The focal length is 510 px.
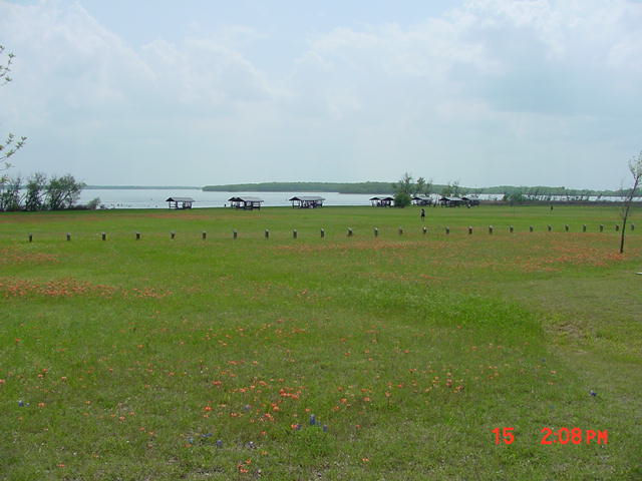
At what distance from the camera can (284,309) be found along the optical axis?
1548 cm

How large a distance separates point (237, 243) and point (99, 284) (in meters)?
16.8

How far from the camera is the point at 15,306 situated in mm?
15367

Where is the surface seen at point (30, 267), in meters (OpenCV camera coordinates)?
(-13.59, 1.24, 23.78)

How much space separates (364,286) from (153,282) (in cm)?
821

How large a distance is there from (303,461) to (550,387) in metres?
5.27

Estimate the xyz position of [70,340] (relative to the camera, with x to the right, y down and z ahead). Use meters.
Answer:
(-5.78, 2.30, 11.73)

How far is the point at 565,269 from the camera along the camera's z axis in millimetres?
24641

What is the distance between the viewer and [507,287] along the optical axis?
20094mm

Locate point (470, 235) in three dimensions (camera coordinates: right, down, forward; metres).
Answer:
(12.44, -0.37, 42.16)

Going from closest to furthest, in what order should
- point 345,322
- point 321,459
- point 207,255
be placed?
1. point 321,459
2. point 345,322
3. point 207,255

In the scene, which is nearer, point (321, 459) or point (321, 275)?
point (321, 459)

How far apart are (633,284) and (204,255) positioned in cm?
2087

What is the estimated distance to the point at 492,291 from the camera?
754 inches

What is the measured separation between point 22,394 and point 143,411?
2285 millimetres

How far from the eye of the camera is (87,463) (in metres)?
6.37

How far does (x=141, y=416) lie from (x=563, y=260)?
25538 millimetres

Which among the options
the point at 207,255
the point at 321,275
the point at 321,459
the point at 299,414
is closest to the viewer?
the point at 321,459

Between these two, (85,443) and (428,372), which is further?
(428,372)

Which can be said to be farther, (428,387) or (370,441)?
(428,387)

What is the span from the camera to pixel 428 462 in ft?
21.4

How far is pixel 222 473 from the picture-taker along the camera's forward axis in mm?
6164

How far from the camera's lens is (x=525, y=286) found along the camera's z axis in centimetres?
2030
